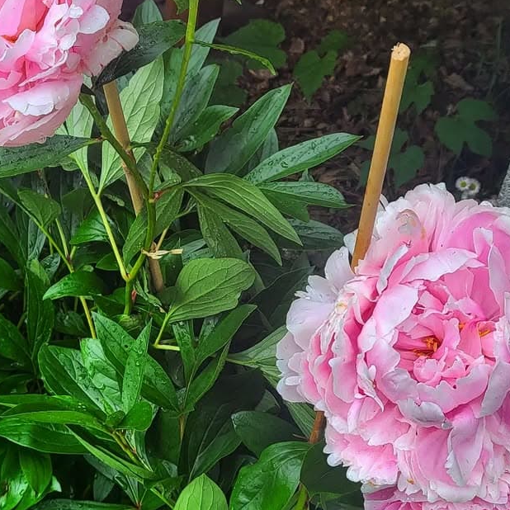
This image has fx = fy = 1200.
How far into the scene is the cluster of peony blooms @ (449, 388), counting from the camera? 52.7 cm
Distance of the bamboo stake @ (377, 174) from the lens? 55.2 cm
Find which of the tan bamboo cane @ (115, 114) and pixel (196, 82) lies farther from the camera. Pixel (196, 82)
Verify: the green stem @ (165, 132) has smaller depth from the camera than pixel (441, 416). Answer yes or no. No
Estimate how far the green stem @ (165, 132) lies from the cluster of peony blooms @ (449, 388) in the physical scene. 20.2 cm
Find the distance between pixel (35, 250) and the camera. 85.3 cm
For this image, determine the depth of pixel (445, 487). 54.6 cm
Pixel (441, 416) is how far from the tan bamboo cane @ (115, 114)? 24.6 cm
